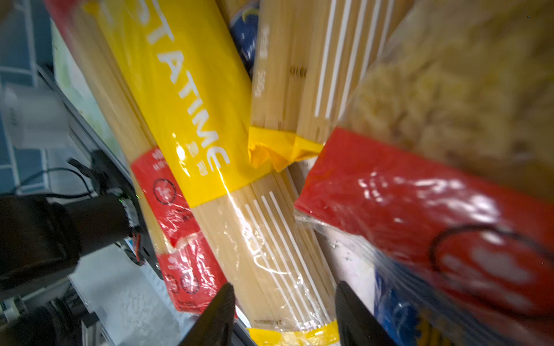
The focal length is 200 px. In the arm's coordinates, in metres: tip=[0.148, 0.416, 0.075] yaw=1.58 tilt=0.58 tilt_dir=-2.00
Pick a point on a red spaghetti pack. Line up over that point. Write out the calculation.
Red spaghetti pack: pixel (431, 174)
Where the gripper would land: (314, 243)
Error right in the picture: about 0.050 m
Error up in the picture: about 0.061 m
Picture right, in the arm's axes = (cos(yaw), sin(yaw)) = (cos(1.58), sin(1.58)) = (-0.009, 1.000)
Picture up, in the arm's axes = (-sin(yaw), cos(yaw)) = (-1.000, -0.009)
Move = error right * picture right + error up * picture up = 0.050 * (-0.009, 1.000) + 0.061 * (-1.000, -0.009) = (-0.061, 0.049) m
Target = tip + move = (0.148, 0.416) + (-0.061, 0.049) = (0.087, 0.465) m
Distance to move = sqrt((-0.061)^2 + 0.049^2) = 0.078 m
Lined up already (within 0.02 m)? 0.078 >= 0.02, so no
